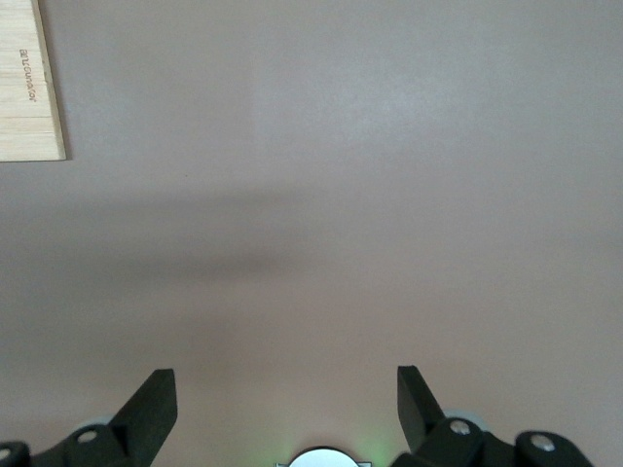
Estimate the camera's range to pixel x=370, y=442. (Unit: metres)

0.711 metres

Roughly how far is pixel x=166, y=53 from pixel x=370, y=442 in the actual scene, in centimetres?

75.3 centimetres

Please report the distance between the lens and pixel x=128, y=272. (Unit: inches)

25.0 inches

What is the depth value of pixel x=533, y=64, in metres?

0.547 metres

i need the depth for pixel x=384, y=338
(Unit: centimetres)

65.7 centimetres

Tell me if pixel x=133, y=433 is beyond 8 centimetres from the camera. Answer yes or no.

Yes

